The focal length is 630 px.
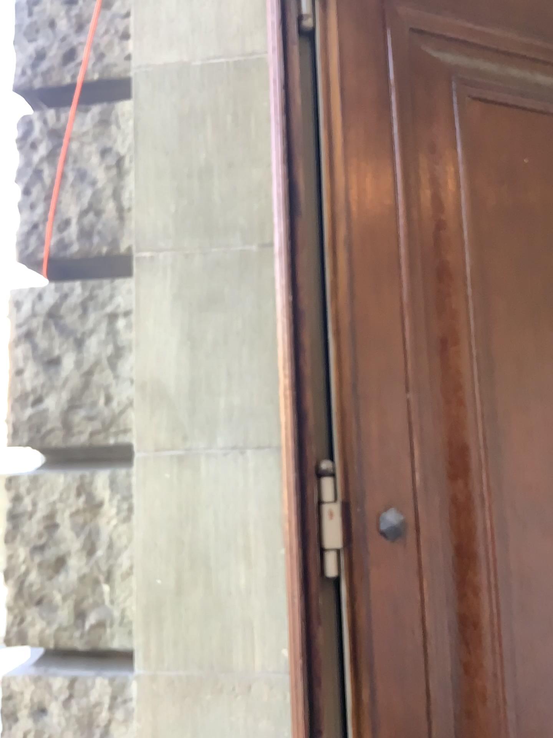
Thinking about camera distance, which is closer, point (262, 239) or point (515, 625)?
point (515, 625)

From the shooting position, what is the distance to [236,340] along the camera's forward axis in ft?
5.05

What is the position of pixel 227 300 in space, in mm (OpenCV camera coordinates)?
(-119, -152, 1556)

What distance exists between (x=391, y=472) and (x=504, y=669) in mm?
499

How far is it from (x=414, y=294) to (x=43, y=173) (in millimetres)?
1097

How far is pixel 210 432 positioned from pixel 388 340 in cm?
49

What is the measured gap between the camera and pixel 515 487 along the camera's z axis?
1410mm

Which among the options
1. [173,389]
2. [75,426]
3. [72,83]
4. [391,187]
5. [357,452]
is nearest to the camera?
[357,452]

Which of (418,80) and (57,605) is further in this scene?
(57,605)

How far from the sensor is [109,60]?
1.73m

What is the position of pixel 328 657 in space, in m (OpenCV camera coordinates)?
(0.11, 0.61, 1.28)

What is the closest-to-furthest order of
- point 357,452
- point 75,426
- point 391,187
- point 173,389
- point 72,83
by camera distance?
1. point 357,452
2. point 391,187
3. point 173,389
4. point 75,426
5. point 72,83

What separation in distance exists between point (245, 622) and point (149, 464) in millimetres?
434

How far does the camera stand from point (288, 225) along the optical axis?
133 centimetres

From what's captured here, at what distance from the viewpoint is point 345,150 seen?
139 centimetres

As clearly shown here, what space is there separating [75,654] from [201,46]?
5.33 feet

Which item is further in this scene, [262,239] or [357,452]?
[262,239]

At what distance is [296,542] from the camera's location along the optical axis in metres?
1.35

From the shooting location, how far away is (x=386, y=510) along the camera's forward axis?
1292mm

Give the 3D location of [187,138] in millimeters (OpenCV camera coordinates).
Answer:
(-228, -577, 1622)

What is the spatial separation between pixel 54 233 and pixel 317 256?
785 mm

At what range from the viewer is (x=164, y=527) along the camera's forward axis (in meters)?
1.51

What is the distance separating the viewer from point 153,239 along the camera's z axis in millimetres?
1598
